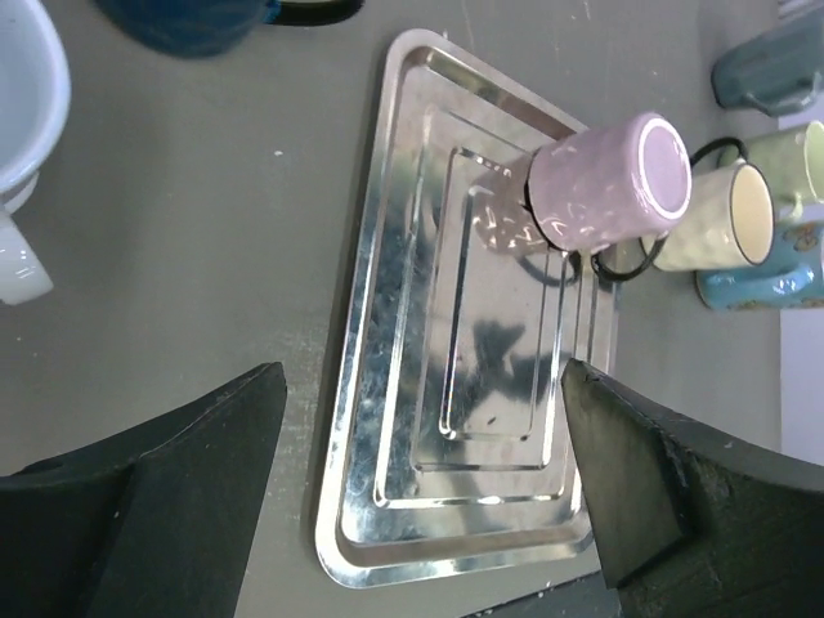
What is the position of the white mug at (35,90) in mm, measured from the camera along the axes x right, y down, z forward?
(-110, -63, 143)

